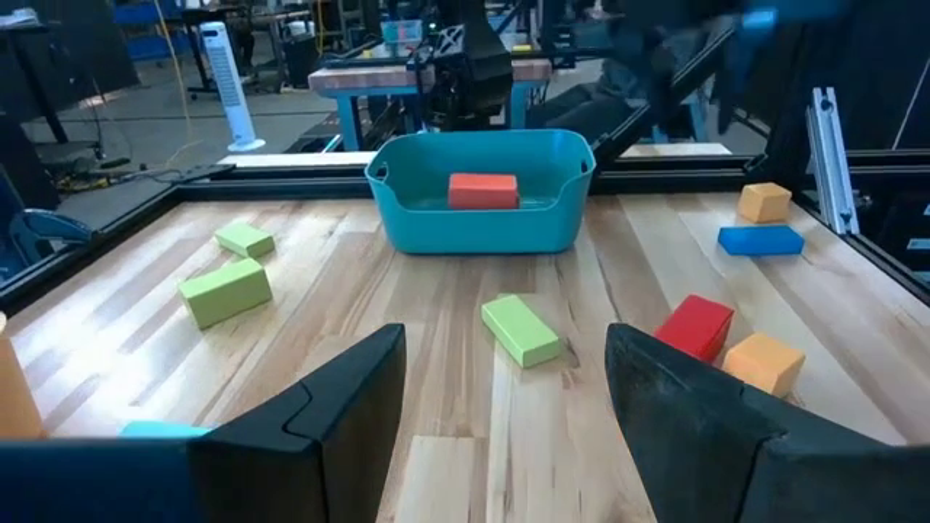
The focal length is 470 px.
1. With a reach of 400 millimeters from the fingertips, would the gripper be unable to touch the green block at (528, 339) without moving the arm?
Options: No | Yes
No
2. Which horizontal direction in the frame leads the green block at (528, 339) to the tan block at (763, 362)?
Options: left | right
right
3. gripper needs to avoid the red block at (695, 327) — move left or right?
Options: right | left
left
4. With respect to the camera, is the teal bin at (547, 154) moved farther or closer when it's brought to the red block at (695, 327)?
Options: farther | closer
closer
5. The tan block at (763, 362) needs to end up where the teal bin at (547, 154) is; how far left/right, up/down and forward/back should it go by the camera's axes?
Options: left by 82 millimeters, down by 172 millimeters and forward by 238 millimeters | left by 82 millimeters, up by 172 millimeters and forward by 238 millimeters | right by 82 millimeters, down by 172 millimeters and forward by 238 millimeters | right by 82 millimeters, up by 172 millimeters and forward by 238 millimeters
left by 82 millimeters, up by 172 millimeters and forward by 238 millimeters
